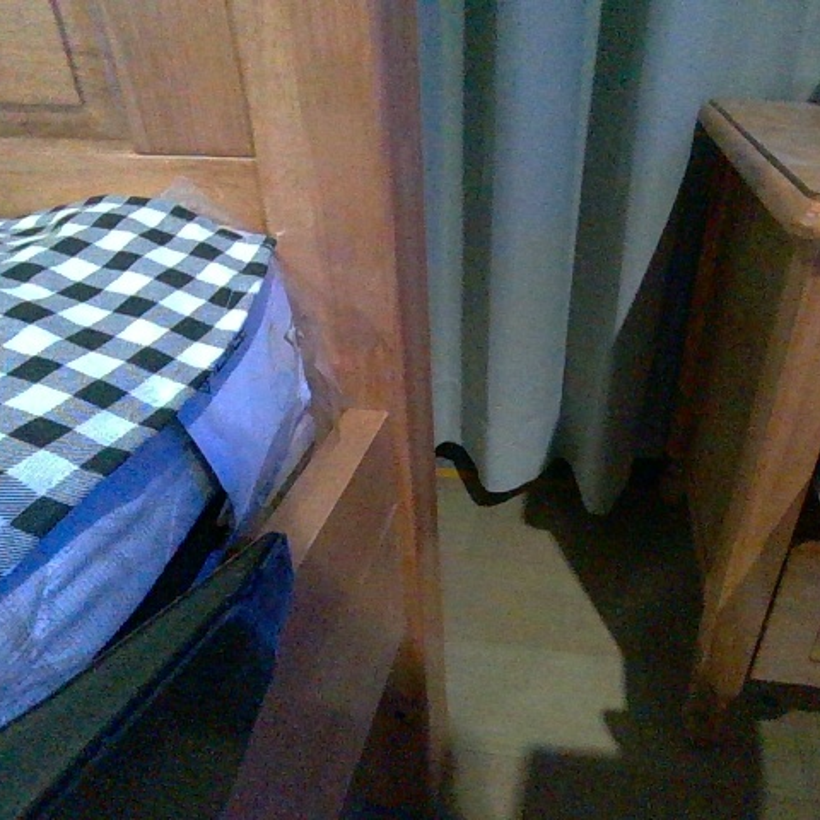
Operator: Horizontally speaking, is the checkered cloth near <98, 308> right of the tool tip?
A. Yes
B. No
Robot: B.
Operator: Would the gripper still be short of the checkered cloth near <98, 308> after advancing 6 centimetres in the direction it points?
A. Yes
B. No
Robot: A.
